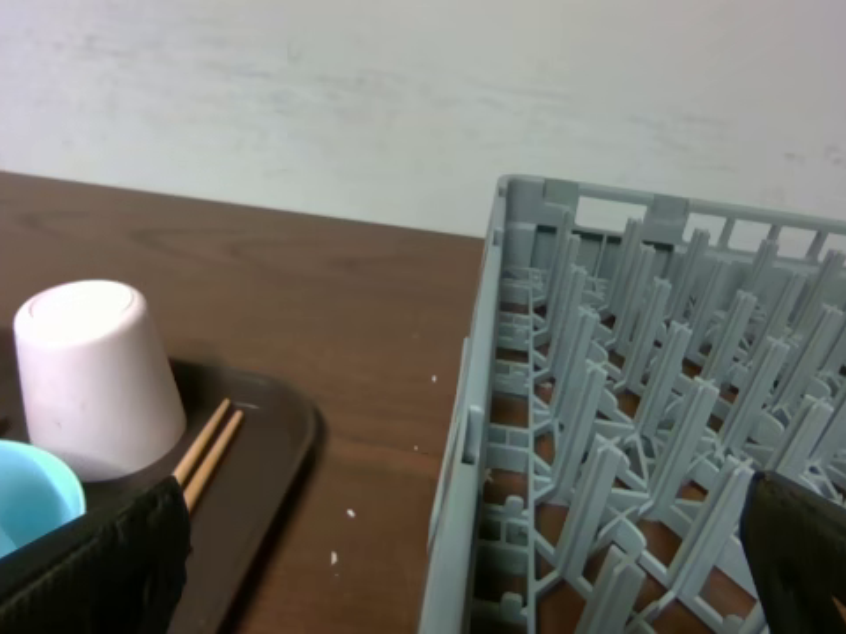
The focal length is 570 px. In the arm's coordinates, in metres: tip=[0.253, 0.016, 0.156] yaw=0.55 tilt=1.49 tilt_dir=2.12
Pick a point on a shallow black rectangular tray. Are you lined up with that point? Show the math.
Shallow black rectangular tray: pixel (258, 469)
Where the gripper would land if lowered vertically: below the image
Offset right in the image ≈ -0.094 m
Offset up in the image ≈ 0.163 m
Image right, in the arm's axes = (cos(yaw), sin(yaw)) = (cos(0.55), sin(0.55)) = (0.853, 0.523)
Image up, in the arm's axes = (-sin(yaw), cos(yaw)) = (-0.523, 0.853)
Move = offset right · image right + offset up · image up = -0.094 · (0.853, 0.523) + 0.163 · (-0.523, 0.853) = (-0.165, 0.090) m
New position = tip + move = (0.253, 0.016) + (-0.165, 0.090) = (0.088, 0.106) m
Length of the move = √((-0.165)² + 0.090²) = 0.188 m
Lined up (within 0.02 m)? 0.188 ≥ 0.02, so no
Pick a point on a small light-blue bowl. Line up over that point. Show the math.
Small light-blue bowl: pixel (23, 483)
Where the gripper would land if lowered vertically: below the image
Offset right in the image ≈ -0.174 m
Offset up in the image ≈ 0.109 m
Image right, in the arm's axes = (cos(yaw), sin(yaw)) = (cos(0.55), sin(0.55)) = (0.853, 0.523)
Image up, in the arm's axes = (-sin(yaw), cos(yaw)) = (-0.523, 0.853)
Move = offset right · image right + offset up · image up = -0.174 · (0.853, 0.523) + 0.109 · (-0.523, 0.853) = (-0.205, 0.002) m
New position = tip + move = (0.253, 0.016) + (-0.205, 0.002) = (0.048, 0.018) m
Length of the move = √((-0.205)² + 0.002²) = 0.205 m
Lined up to begin with (within 0.02 m)? 0.205 ≥ 0.02, so no
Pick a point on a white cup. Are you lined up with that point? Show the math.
White cup: pixel (106, 416)
Where the gripper would land if lowered vertically: below the image
Offset right in the image ≈ -0.160 m
Offset up in the image ≈ 0.150 m
Image right, in the arm's axes = (cos(yaw), sin(yaw)) = (cos(0.55), sin(0.55)) = (0.853, 0.523)
Image up, in the arm's axes = (-sin(yaw), cos(yaw)) = (-0.523, 0.853)
Move = offset right · image right + offset up · image up = -0.160 · (0.853, 0.523) + 0.150 · (-0.523, 0.853) = (-0.215, 0.044) m
New position = tip + move = (0.253, 0.016) + (-0.215, 0.044) = (0.038, 0.060) m
Length of the move = √((-0.215)² + 0.044²) = 0.219 m
Lined up (within 0.02 m)? 0.219 ≥ 0.02, so no
